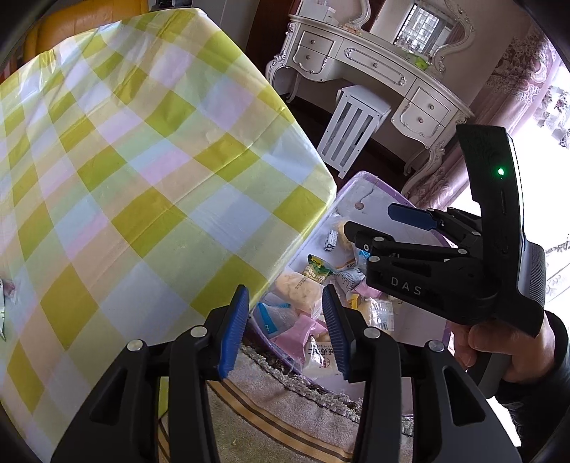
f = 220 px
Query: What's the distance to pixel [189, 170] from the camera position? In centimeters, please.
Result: 20.5cm
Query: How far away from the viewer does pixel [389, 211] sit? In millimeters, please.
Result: 214mm
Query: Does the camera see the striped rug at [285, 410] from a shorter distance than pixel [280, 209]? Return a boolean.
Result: true
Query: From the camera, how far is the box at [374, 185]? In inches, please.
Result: 13.6in
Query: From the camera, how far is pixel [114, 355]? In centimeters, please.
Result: 10.4cm
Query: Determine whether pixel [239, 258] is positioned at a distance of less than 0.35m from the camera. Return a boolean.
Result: true
